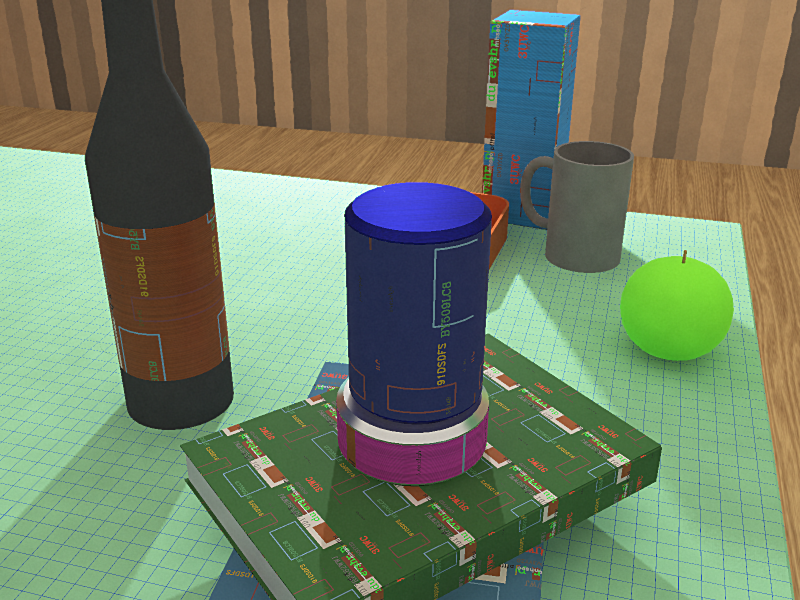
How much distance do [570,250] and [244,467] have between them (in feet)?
1.438

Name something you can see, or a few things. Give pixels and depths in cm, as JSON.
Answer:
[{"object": "box", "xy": [527, 103], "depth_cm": 86.7}, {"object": "mug", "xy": [583, 204], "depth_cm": 79.9}]

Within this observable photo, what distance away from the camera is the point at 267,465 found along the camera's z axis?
489 millimetres

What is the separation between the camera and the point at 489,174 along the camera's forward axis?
915 mm

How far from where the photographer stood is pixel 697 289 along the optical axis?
64.8 cm

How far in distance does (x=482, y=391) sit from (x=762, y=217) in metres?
2.316

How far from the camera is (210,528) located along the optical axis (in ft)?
1.716

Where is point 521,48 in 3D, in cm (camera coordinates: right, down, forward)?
(11.6, -24.1, 84.6)

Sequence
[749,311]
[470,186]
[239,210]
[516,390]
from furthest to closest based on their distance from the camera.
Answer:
1. [470,186]
2. [239,210]
3. [749,311]
4. [516,390]

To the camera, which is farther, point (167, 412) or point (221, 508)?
point (167, 412)

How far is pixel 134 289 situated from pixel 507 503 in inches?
10.60

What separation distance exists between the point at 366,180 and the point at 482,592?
244.4 cm

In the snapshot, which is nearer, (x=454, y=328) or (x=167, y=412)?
(x=454, y=328)

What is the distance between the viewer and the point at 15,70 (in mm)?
3501

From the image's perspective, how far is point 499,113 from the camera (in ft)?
2.896

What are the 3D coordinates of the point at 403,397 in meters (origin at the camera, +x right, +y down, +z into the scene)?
(0.002, 0.050, 0.452)

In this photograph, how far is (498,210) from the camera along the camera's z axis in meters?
0.907

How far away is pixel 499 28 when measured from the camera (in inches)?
33.31
